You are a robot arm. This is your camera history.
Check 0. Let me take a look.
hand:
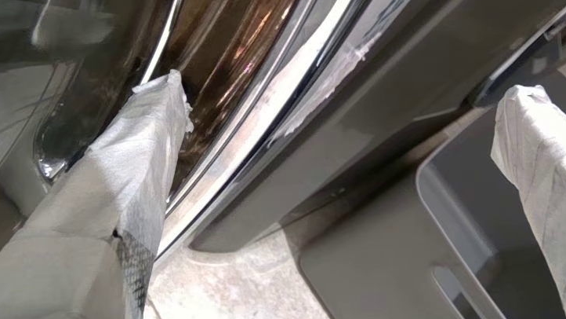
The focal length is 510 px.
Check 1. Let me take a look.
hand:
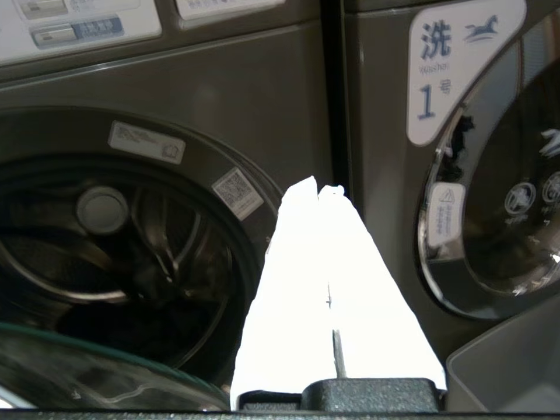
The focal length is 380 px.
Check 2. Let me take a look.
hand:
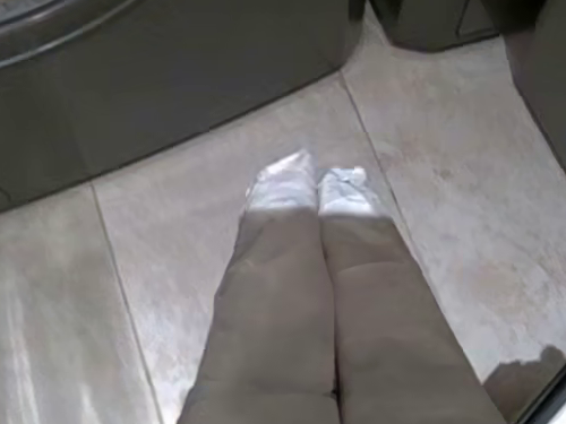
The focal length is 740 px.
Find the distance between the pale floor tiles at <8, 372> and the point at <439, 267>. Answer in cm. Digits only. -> 49.5
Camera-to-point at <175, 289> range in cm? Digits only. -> 83.1
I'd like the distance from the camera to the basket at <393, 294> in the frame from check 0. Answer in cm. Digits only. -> 57.0
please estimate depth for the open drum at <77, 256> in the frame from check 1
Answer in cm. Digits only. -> 89.6
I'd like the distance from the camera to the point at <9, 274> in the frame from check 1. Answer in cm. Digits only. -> 81.3
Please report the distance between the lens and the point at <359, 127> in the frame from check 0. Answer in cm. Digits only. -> 36.6
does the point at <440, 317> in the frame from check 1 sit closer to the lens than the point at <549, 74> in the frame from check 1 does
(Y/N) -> N
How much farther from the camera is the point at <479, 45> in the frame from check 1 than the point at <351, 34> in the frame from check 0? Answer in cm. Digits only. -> 31.8
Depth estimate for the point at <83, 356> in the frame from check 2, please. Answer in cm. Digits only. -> 81.0
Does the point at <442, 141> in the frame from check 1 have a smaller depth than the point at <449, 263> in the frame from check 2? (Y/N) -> Y
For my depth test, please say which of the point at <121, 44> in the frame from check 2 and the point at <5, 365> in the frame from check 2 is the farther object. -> point at <5, 365> in the frame from check 2
